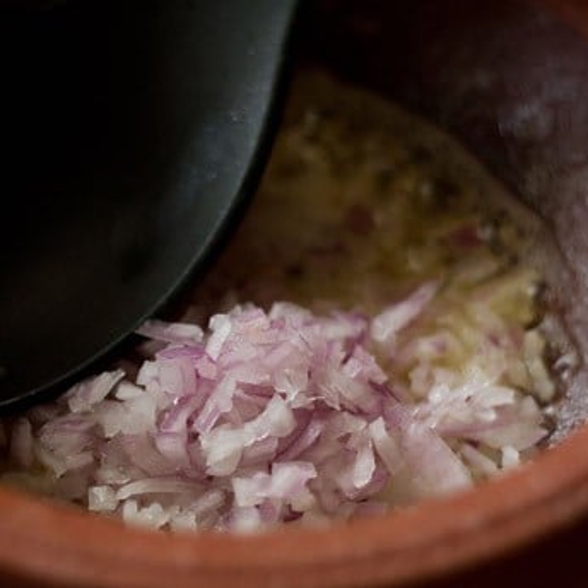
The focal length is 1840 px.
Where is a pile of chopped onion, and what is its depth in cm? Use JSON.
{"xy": [301, 349], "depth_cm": 29.7}
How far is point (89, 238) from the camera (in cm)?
33.0
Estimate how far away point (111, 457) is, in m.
0.29
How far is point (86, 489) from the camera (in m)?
0.29
